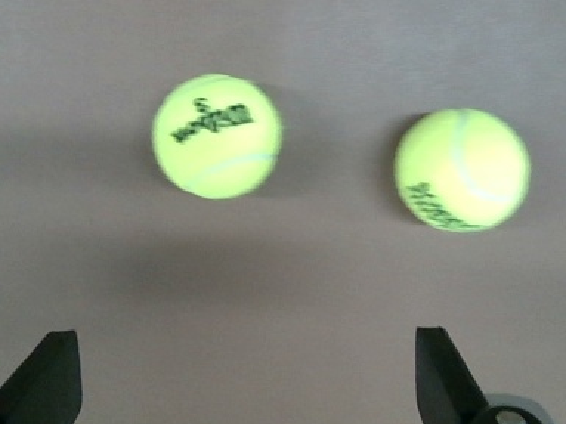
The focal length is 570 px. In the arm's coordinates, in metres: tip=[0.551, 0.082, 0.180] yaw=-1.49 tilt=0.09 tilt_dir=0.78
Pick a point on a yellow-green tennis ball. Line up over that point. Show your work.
Yellow-green tennis ball: pixel (461, 160)
Going straight down, the gripper lands at: (282, 215)
Offset right in the image: about 0.093 m
Offset up in the image: about 0.040 m
Image right, in the arm's axes = (cos(yaw), sin(yaw)) = (cos(-1.49), sin(-1.49)) = (0.081, -0.997)
Image up, in the arm's axes = (-sin(yaw), cos(yaw)) = (0.997, 0.081)
Move = offset right * image right + offset up * image up = 0.093 * (0.081, -0.997) + 0.040 * (0.997, 0.081) = (0.047, -0.089) m
Target = tip + move = (0.551, 0.082) + (0.047, -0.089) = (0.598, -0.007) m
Distance to move = sqrt(0.047^2 + (-0.089)^2) = 0.101 m
Lined up before the move (within 0.02 m)? 0.101 >= 0.02, so no
